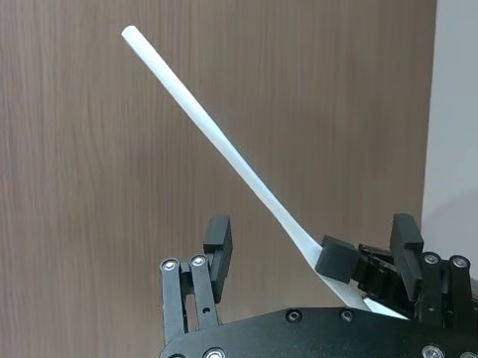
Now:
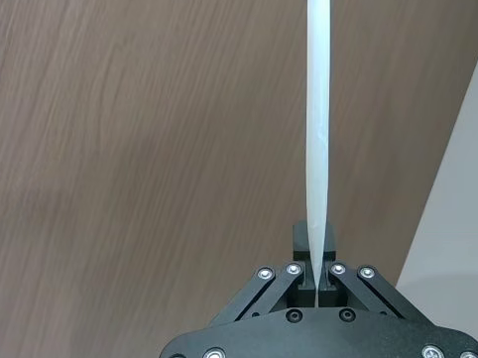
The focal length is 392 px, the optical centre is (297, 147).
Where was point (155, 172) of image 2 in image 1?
[155, 176]
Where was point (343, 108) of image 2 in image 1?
[308, 75]
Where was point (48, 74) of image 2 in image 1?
[45, 126]
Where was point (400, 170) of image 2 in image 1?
[387, 113]
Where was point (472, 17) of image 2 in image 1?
out of view
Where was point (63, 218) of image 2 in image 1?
[95, 230]
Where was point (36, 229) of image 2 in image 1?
[77, 243]
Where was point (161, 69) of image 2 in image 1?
[131, 95]
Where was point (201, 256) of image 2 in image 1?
hidden
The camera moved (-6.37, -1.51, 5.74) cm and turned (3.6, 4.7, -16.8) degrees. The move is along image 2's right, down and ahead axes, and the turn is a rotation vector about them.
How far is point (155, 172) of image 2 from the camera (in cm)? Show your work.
Same point in image 1: (155, 176)
Lens distortion: small
Without the rotation = (155, 176) rotated by (-3.6, -4.7, 16.8) degrees = (111, 153)
Parallax in x = 111 - 155 = -44 px
Pixels from centre = 111 - 297 = -186 px
Depth = (focal length * move right - pixels from centre * move ahead) / parallax = (392 * (-6.37) - (-186) * 5.74) / (-44) = (-2497.04 - (-1067.64)) / (-44) = -1429.4 / (-44) = 32.5 cm
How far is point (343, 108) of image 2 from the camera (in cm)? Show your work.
Same point in image 1: (308, 75)
Lens distortion: small
Without the rotation = (308, 75) rotated by (-3.6, -4.7, 16.8) degrees = (293, 101)
Parallax in x = 293 - 343 = -50 px
Pixels from centre = 293 - 297 = -4 px
Depth = (focal length * move right - pixels from centre * move ahead) / parallax = (392 * (-6.37) - (-4) * 5.74) / (-50) = (-2497.04 - (-22.96)) / (-50) = -2474.08 / (-50) = 49.5 cm
